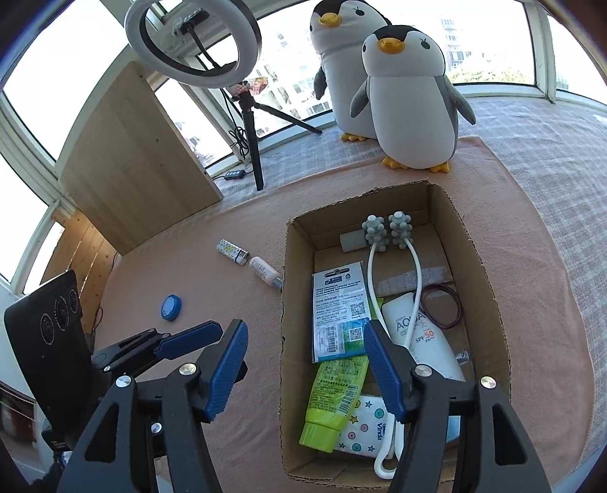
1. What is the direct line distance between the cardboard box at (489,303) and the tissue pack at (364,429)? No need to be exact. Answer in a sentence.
The vector from the cardboard box at (489,303) to the tissue pack at (364,429) has a length of 14 cm.
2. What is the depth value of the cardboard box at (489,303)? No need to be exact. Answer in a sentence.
The distance between the lens and the cardboard box at (489,303) is 13 cm.
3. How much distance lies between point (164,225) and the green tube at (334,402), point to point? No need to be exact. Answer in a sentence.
The segment joining point (164,225) and the green tube at (334,402) has a length of 63 cm.
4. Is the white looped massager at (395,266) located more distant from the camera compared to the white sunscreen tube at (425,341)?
Yes.
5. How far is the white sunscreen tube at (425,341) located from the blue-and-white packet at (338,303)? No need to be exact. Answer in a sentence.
distance from the white sunscreen tube at (425,341) to the blue-and-white packet at (338,303) is roughly 9 cm
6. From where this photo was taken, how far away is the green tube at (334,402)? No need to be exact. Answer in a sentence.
The green tube at (334,402) is at a depth of 16 cm.
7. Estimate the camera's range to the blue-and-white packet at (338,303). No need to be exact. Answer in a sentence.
The blue-and-white packet at (338,303) lies at roughly 23 cm from the camera.
